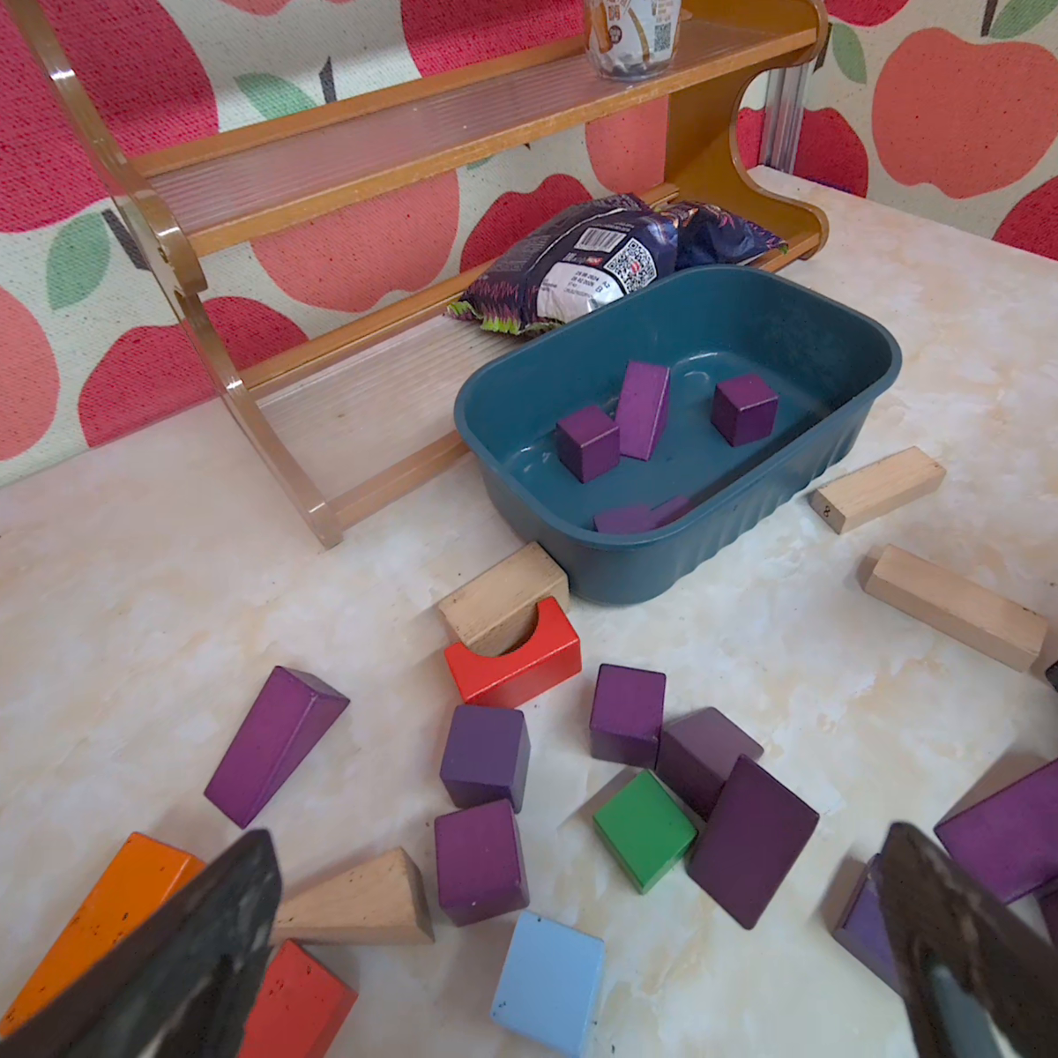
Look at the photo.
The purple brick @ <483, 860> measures 1.2 inches across.
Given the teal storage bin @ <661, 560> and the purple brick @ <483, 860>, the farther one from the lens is the teal storage bin.
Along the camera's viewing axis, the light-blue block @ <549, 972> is 7.5 inches out.
